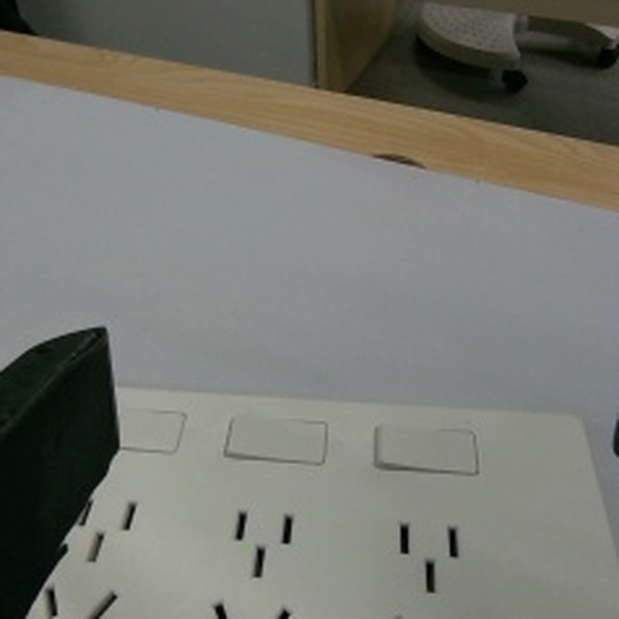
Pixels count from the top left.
### Which direction, as seen by the camera, would carry the switch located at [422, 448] away from the power strip rather than toward it: right or left?
right

### Which side of the switch, right or left in the camera view, faces away from the power strip?
right

